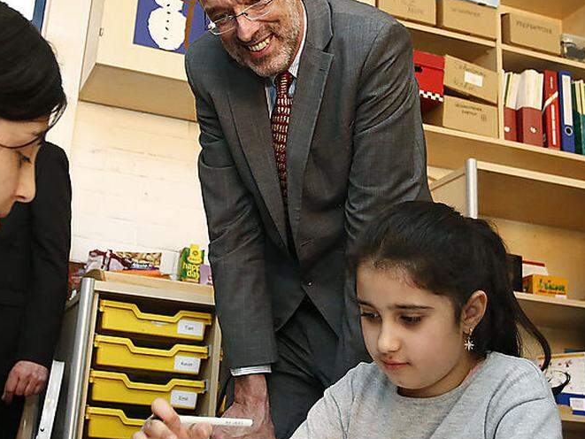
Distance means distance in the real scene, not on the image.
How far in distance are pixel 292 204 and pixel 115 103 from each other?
170 cm

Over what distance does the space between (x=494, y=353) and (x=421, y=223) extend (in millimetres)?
245

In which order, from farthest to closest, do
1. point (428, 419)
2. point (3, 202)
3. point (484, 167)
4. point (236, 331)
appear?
point (484, 167) → point (236, 331) → point (428, 419) → point (3, 202)

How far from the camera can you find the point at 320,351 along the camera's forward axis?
1.73m

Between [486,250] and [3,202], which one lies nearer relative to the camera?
[3,202]

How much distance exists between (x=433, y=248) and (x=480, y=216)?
1.91 m

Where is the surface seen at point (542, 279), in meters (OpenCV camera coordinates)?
(0.88, 0.21, 3.11)

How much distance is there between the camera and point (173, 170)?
3.32m

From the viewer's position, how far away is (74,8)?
3334 mm

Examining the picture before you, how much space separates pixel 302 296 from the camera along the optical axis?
1.78m

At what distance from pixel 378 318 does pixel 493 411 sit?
0.80 ft

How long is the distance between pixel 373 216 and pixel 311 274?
18 cm

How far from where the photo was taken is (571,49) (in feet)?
12.0

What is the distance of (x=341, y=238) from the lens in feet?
5.79

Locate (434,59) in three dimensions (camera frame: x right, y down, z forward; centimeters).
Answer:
(51, -57, 323)

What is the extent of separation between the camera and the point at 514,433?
122 centimetres

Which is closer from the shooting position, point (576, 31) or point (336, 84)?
point (336, 84)

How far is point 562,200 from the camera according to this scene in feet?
10.7

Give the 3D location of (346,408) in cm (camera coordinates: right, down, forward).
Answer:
(8, 30, 141)

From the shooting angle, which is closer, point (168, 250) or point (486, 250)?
point (486, 250)

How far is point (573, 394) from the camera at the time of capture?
2999 millimetres

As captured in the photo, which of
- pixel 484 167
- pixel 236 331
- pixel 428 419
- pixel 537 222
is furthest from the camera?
pixel 537 222

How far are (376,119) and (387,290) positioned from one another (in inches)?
17.7
